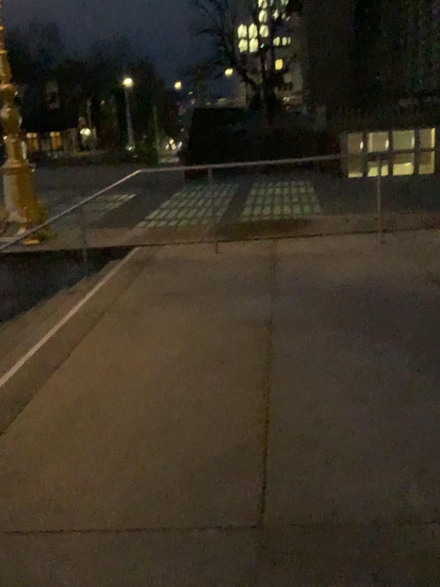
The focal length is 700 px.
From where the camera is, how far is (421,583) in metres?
2.33

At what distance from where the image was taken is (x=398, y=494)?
2.86 m

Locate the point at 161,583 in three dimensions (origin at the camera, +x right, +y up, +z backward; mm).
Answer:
(-200, -987, -2441)

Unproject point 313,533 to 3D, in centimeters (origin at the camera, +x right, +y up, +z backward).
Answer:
(35, -89, -265)

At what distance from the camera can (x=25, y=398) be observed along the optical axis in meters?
4.18

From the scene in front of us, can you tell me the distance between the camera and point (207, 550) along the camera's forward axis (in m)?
2.61

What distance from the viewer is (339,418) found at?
359 cm

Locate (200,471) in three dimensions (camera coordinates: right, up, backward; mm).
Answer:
(-86, -797, -3189)

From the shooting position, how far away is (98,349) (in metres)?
4.93

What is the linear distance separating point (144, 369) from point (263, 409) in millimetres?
994

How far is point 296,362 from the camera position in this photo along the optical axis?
4.40 m

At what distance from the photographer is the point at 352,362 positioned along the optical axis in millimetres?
4331

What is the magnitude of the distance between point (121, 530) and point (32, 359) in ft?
8.04

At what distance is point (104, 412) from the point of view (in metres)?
3.89
